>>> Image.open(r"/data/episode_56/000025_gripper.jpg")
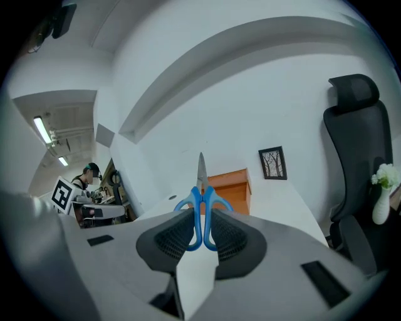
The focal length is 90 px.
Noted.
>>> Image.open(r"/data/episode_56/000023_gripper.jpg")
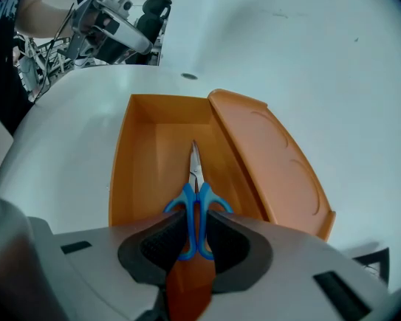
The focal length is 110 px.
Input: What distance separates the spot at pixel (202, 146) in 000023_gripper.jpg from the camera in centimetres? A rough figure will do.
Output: 19 centimetres
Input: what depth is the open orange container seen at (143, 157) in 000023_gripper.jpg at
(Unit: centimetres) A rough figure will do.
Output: 15 centimetres
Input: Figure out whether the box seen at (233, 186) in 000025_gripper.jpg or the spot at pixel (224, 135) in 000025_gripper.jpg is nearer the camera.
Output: the box seen at (233, 186) in 000025_gripper.jpg
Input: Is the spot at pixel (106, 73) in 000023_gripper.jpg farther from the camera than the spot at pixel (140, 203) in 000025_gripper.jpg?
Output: no
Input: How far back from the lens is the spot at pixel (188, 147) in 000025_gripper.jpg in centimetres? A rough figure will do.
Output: 63 centimetres
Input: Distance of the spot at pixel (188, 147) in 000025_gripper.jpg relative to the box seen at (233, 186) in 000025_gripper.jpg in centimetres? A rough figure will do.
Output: 38 centimetres
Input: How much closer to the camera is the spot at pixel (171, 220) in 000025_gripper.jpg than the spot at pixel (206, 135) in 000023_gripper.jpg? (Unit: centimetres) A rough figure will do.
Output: 13 centimetres
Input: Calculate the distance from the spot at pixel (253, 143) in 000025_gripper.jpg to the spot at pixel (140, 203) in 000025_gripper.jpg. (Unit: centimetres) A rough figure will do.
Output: 107 centimetres
